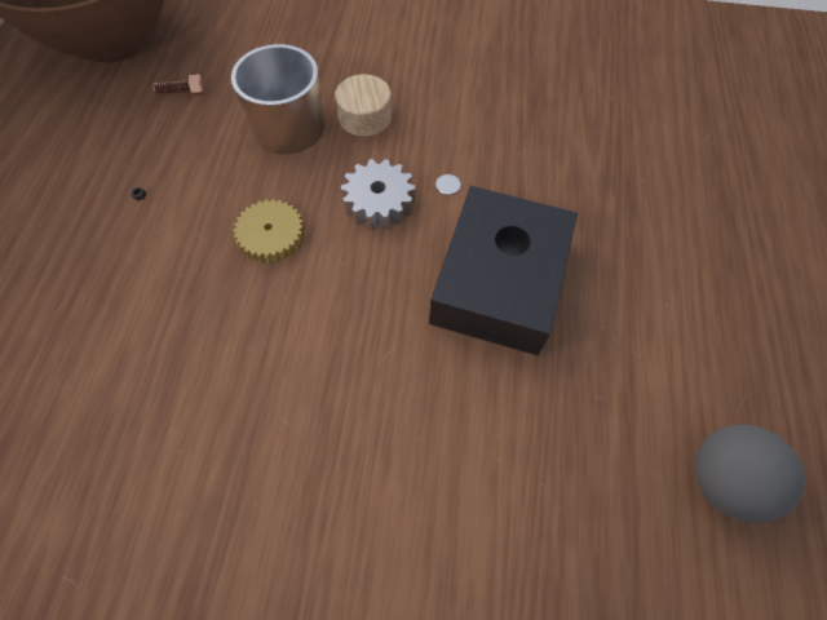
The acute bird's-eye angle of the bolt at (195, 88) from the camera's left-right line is 7°.
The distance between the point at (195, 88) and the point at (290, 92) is 8.7 centimetres.
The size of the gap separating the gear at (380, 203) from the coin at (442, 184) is 2.1 centimetres.
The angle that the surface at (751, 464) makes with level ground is 25°.
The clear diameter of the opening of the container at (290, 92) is 6.2 centimetres.
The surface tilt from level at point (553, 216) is 0°.
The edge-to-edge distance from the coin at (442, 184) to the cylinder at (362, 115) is 7.2 centimetres.
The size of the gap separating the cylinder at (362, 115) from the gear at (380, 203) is 4.3 centimetres.
